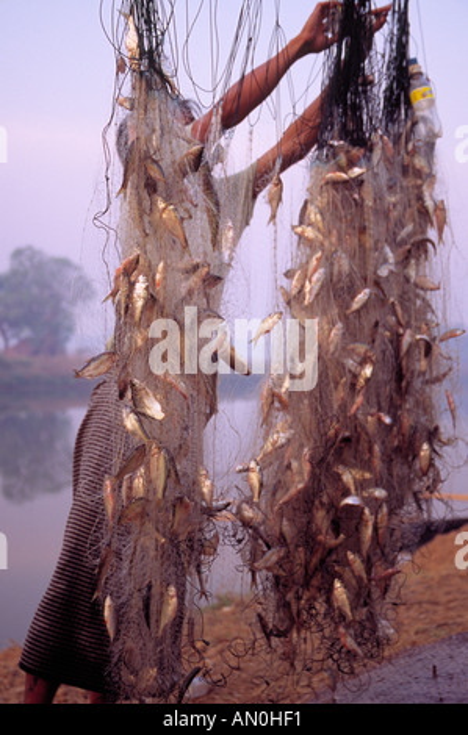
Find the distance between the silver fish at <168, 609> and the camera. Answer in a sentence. Measured from the camera, the silver fish at <168, 609> is 2.8 m away.
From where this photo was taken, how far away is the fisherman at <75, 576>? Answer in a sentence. From the viewpoint of this photo, the fisherman at <75, 576> is 3.0 m away.
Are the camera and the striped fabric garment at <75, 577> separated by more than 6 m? no
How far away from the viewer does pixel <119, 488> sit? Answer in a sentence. As far as I can tell, pixel <119, 488> is 2.8 m from the camera.
